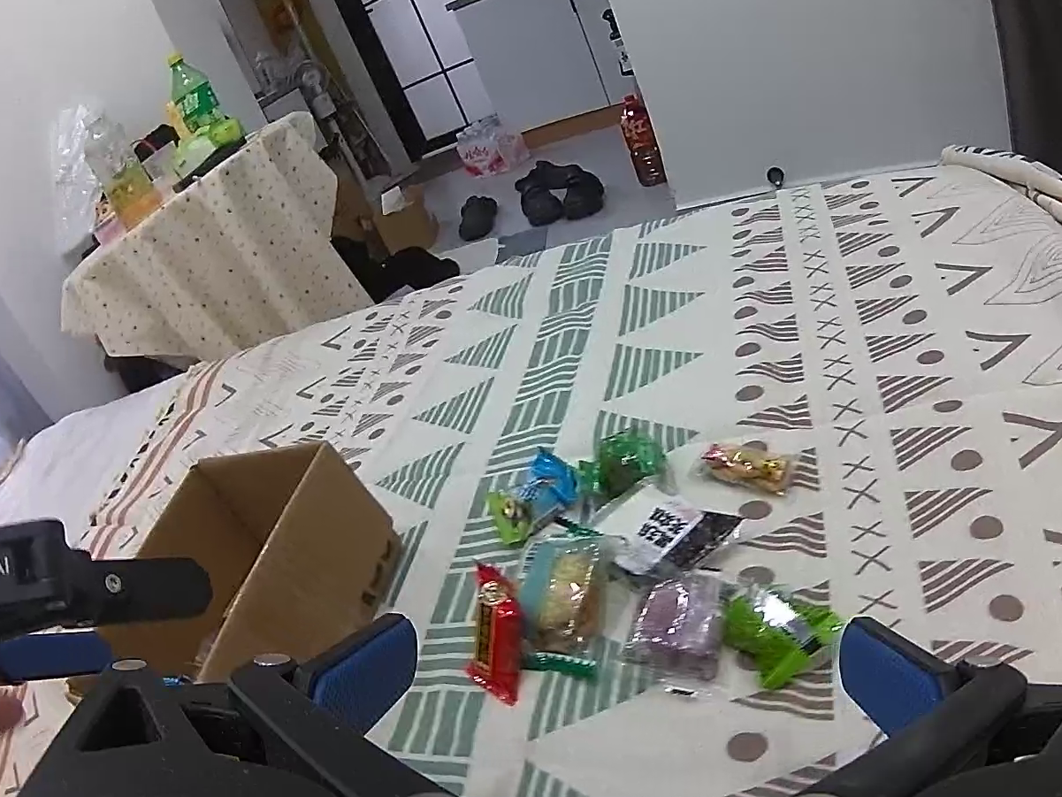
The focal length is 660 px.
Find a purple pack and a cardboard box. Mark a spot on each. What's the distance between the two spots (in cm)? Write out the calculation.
Purple pack: at (679, 617), depth ≈ 28.5 cm
Cardboard box: at (317, 551), depth ≈ 33.6 cm
Gap across the image ≈ 19.6 cm
Depth gap = 33.6 − 28.5 = 5.1 cm
Distance = √(gap across the image² + depth gap²) = √(19.6² + 5.1²) = 20.3 cm
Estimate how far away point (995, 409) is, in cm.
33.5
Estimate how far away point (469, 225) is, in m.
2.045
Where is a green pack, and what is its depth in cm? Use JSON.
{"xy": [776, 631], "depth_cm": 26.8}
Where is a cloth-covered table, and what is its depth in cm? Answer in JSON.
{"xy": [210, 250], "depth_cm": 87.0}
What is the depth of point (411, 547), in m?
0.419
